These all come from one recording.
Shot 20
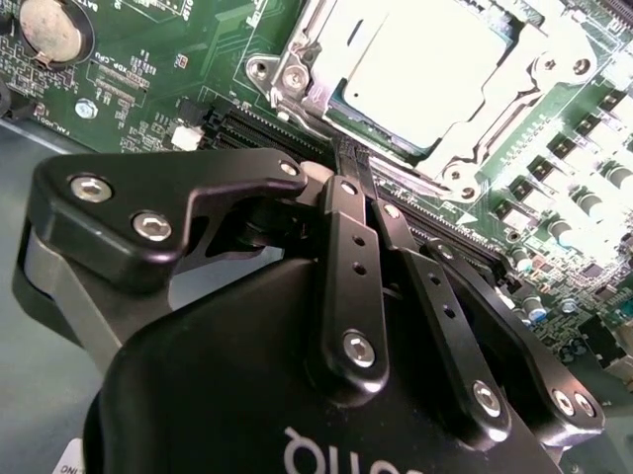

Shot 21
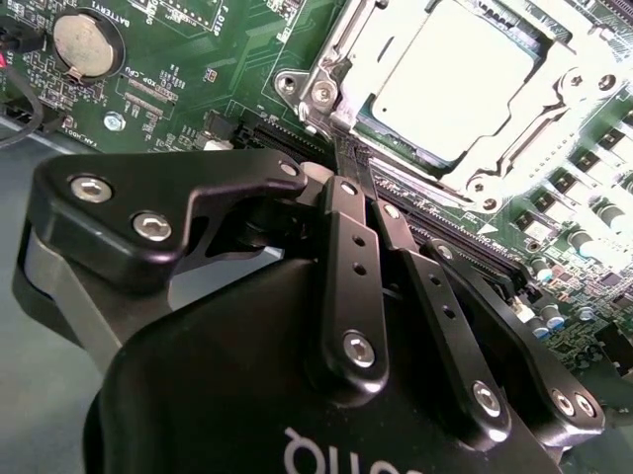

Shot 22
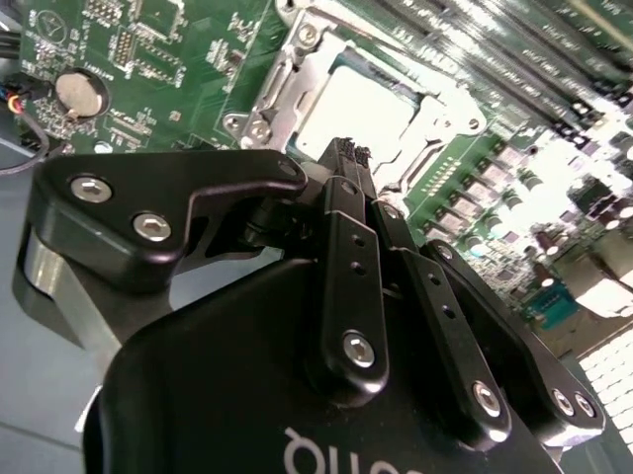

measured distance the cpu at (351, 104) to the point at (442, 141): 2 inches.
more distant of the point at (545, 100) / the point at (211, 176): The point at (545, 100).
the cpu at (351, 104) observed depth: 7 inches.
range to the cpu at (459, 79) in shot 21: 5 inches.
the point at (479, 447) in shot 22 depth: 3 inches.
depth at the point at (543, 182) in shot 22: 7 inches.
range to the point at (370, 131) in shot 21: 6 inches.
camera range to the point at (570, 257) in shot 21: 7 inches.
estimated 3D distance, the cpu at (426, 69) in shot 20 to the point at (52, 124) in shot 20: 6 inches.
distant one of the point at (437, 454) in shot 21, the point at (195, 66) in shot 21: The point at (195, 66) in shot 21.
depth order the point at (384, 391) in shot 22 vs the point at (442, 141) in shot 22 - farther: The point at (442, 141) in shot 22.
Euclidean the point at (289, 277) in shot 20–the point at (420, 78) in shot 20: 3 inches.
